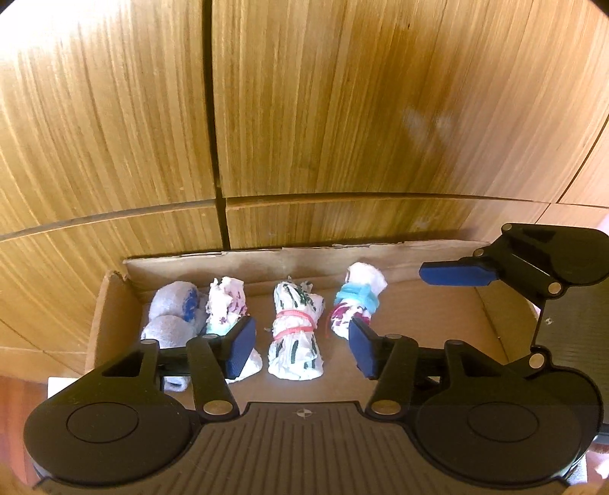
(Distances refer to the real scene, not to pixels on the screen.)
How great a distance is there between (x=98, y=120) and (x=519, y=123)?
1.025 feet

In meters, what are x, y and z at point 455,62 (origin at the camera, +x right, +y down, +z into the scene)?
(0.098, -0.128, 0.132)

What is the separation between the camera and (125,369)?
7.2 centimetres

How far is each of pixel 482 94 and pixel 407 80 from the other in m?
0.070

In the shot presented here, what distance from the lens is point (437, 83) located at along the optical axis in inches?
5.67

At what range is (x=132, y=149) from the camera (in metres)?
0.133

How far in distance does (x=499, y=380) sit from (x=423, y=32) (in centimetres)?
17.7

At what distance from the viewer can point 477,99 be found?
156 millimetres

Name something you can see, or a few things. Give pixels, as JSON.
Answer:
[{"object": "grey-and-blue sock roll", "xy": [171, 320]}, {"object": "shallow cardboard box", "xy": [114, 305]}, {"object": "light-blue band", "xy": [361, 294]}]

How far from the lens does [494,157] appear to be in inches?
7.86

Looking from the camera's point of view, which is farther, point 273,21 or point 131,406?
point 273,21

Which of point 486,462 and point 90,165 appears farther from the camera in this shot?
point 90,165

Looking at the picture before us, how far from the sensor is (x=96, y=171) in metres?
0.134

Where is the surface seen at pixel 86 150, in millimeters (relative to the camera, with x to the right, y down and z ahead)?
(-130, -64, 121)

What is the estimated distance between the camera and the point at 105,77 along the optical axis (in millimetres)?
96

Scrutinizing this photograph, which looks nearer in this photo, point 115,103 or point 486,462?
point 486,462

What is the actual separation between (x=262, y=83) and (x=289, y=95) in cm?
1.8

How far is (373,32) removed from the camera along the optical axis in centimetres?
11.6
